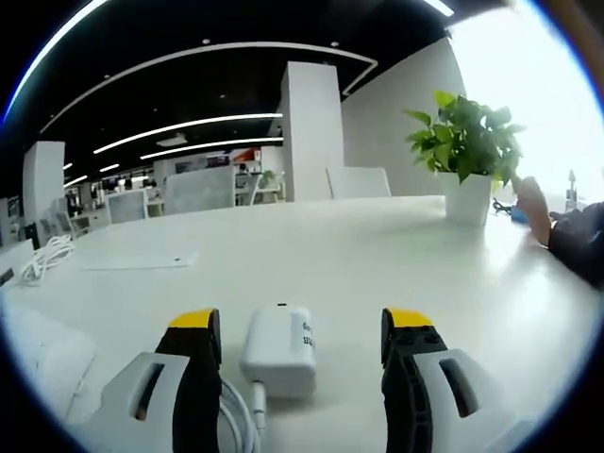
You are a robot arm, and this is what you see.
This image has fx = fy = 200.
> Checking: how far is the point at (394, 88) from my camera right now, in feet? Digits only.
6
> Is the gap between the camera and the point at (227, 170) smaller than 7.5 feet? Reply YES or NO.
YES
> Tell me how far into the scene the point at (170, 152) sits, measured from the camera. (Unit: feet) Digits only.
13
> Is the charger at (281, 348) further away from the camera than the point at (424, 286)? Reply YES or NO.
NO
> What distance separates the point at (221, 155) from the charger at (281, 348), in feet? Digits only.
16
> Compute the depth of the point at (221, 155) in camera coordinates. (Unit: feet) Digits only.
14
